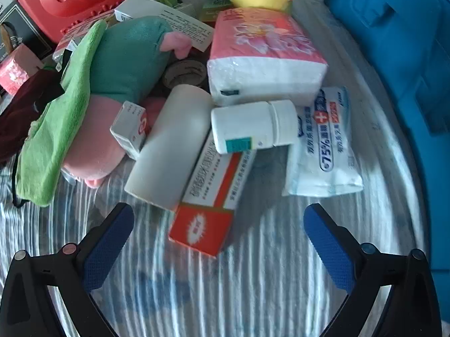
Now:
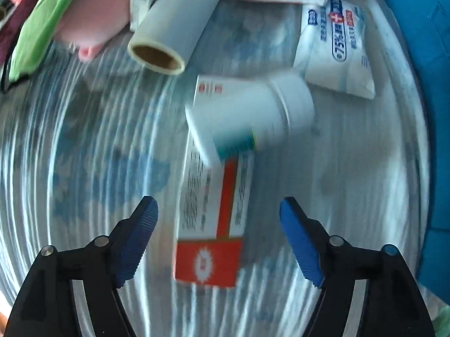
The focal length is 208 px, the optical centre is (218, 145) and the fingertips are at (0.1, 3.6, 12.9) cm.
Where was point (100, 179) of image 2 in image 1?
[131, 294]
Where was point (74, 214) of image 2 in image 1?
[112, 318]
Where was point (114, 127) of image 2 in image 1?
[134, 254]
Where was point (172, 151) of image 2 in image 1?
[189, 273]
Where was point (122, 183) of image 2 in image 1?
[151, 297]
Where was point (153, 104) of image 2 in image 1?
[165, 234]
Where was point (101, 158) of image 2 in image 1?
[129, 279]
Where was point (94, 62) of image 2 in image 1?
[101, 189]
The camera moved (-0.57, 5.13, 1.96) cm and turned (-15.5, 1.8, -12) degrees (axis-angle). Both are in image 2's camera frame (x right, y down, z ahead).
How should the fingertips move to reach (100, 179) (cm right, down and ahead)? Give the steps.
In image 1: (131, 294)
Lens distortion: too large to triangulate
Depth ~ 15.8 cm
Right of the camera ~ -10.3 cm
Down from the camera ~ 3.0 cm
Offset = (right, down, depth) - fingertips = (-10.3, 3.0, 15.8) - (0.1, 3.6, 12.9) = (-10.4, -0.6, 2.9) cm
Would closing now pinch that exact spot? no
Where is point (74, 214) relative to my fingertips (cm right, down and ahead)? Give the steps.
In image 1: (112, 318)
Lens distortion: too large to triangulate
Depth ~ 15.7 cm
Right of the camera ~ -13.9 cm
Down from the camera ~ 6.7 cm
Offset = (right, down, depth) - fingertips = (-13.9, 6.7, 15.7) - (0.1, 3.6, 12.9) = (-14.0, 3.1, 2.8) cm
Would closing now pinch that exact spot? no
